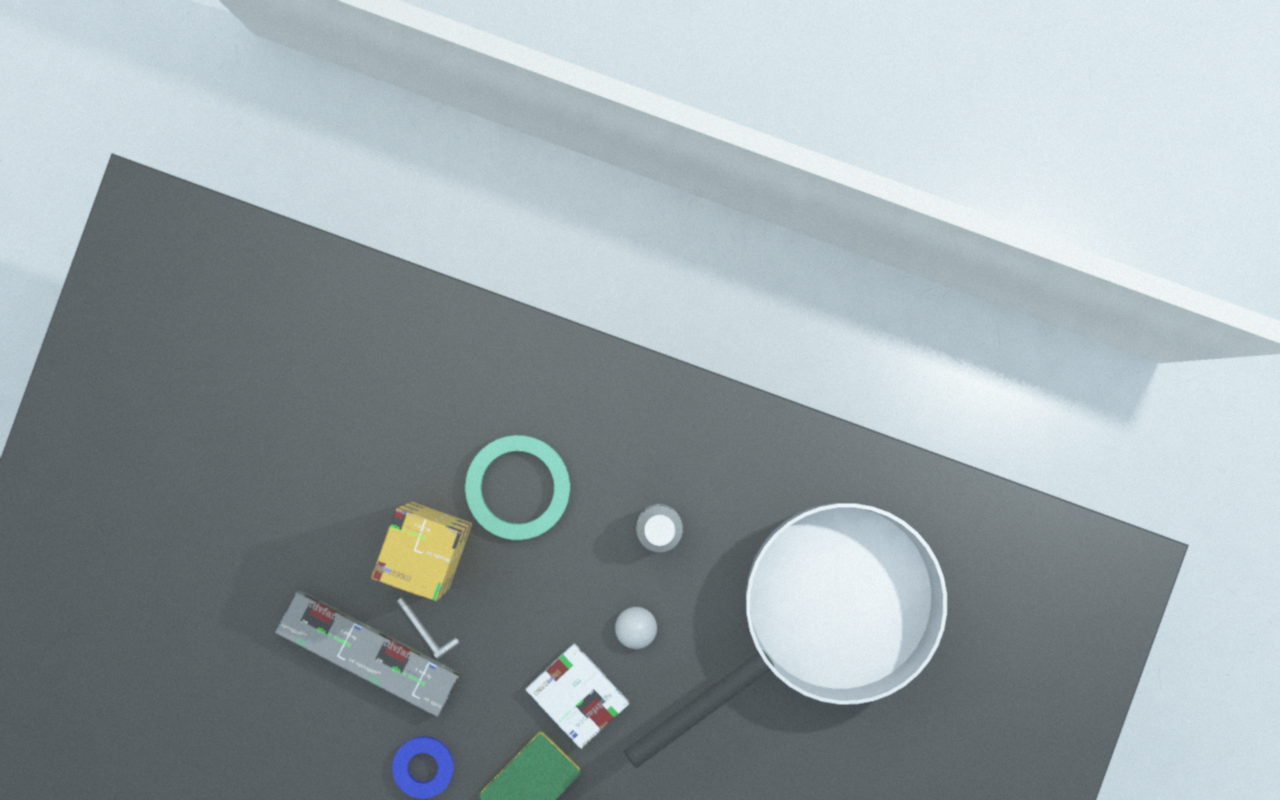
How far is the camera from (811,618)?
345.1 cm

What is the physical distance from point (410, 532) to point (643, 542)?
10.61 inches

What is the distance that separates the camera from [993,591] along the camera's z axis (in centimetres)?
345.6

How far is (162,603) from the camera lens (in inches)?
136.04

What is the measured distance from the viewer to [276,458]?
11.337 feet

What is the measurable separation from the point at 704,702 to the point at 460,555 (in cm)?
30.9

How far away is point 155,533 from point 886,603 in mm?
758

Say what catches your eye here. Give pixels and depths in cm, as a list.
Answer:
- bottle (659,528): 335.3 cm

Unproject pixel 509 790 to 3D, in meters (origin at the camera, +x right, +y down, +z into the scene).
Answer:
(-0.134, 0.400, 3.431)

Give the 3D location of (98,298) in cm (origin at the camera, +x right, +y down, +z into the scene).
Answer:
(-55.9, -10.5, 345.6)

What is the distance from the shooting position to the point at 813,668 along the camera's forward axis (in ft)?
11.323

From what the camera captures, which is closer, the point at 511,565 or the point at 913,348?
the point at 511,565

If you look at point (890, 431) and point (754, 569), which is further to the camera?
point (890, 431)

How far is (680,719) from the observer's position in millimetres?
3322

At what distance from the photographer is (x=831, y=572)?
345.1 centimetres

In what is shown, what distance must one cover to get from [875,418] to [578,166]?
488 mm

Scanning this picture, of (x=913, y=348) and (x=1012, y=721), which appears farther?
(x=913, y=348)

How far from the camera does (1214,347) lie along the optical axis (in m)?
3.616
